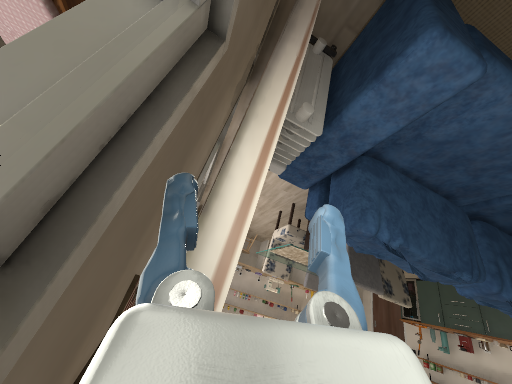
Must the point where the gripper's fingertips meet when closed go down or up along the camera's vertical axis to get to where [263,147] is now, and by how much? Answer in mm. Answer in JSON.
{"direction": "up", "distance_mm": 70}

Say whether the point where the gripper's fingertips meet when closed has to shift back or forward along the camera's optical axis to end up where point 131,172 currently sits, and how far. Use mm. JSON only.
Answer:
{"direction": "forward", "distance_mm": 55}

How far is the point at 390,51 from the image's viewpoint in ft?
2.115

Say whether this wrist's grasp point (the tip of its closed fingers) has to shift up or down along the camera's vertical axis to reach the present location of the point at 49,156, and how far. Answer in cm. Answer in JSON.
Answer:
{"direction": "up", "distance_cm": 2.9}

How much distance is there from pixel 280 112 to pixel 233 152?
0.113 metres

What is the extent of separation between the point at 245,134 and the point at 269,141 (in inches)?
1.45

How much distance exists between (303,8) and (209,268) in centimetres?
67.1

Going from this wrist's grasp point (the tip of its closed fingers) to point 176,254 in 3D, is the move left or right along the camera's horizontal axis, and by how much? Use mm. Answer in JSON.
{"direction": "left", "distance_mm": 30}

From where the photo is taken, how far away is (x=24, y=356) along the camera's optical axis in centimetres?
15.8

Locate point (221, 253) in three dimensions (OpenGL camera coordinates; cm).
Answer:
(-3.6, -6.4, -20.3)

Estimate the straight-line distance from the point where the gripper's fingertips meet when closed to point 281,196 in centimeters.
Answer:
260.0

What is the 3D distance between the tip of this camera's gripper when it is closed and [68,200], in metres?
0.151

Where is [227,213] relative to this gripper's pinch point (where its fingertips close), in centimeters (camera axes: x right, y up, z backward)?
(-3.4, -1.8, -10.1)

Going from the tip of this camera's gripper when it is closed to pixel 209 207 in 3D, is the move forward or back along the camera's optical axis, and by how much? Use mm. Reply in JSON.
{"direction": "forward", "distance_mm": 107}

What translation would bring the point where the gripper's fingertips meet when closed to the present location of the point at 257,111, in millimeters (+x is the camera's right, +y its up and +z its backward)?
(2, 135, -187)

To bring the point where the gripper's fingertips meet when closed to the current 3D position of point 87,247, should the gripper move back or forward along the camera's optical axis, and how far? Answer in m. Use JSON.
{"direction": "forward", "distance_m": 0.036}

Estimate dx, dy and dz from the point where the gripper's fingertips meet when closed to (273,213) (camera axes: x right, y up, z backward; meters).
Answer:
(0.294, -0.355, -3.143)

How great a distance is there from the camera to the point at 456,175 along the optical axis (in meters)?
1.058

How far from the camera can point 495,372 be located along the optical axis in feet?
9.948

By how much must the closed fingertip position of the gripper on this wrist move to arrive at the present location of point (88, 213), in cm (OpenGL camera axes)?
(-13.4, -1.0, -3.1)
